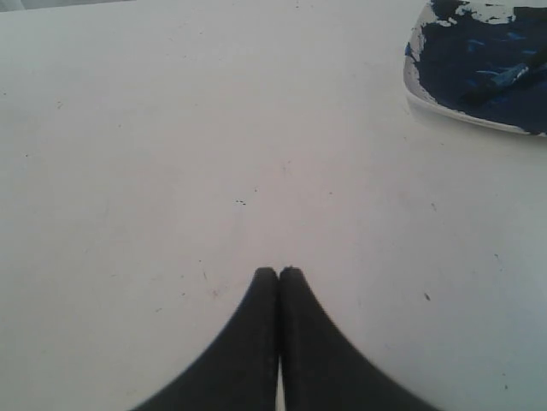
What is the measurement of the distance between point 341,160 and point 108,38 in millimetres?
390

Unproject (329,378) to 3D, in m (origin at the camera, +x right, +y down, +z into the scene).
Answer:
(0.009, 0.030, 0.067)

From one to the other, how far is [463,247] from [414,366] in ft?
0.308

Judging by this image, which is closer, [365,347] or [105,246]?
[365,347]

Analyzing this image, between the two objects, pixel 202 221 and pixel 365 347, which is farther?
pixel 202 221

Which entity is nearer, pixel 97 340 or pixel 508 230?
pixel 97 340

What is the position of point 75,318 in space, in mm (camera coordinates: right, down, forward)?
(-126, 84, 273)

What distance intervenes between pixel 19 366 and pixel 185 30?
1.471 feet

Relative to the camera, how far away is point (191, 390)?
63 millimetres

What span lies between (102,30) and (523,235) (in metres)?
0.561

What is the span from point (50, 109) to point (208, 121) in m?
0.179

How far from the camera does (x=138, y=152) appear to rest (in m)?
0.391

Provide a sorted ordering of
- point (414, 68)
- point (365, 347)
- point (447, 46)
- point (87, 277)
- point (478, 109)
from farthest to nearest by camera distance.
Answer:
1. point (447, 46)
2. point (414, 68)
3. point (478, 109)
4. point (87, 277)
5. point (365, 347)

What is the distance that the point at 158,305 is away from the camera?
27.4 centimetres

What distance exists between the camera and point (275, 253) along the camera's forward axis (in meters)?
0.296

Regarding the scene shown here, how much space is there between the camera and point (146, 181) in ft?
1.186

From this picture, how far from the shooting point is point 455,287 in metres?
0.266

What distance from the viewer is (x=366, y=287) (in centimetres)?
27.1

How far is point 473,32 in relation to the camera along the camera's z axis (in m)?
0.478

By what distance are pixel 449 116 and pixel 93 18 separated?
0.512 m

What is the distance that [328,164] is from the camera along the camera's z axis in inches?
14.07

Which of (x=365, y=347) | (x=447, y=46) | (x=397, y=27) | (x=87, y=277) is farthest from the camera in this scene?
(x=397, y=27)

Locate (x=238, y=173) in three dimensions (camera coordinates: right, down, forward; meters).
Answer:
(-0.029, -0.012, 0.359)
